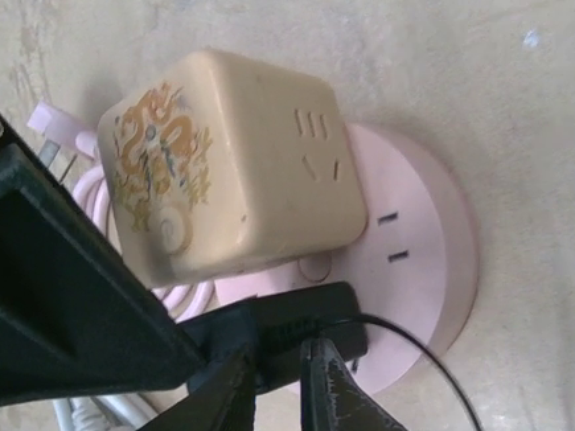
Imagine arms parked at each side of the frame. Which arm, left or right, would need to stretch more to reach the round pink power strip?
Left

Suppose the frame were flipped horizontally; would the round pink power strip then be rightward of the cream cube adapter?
No

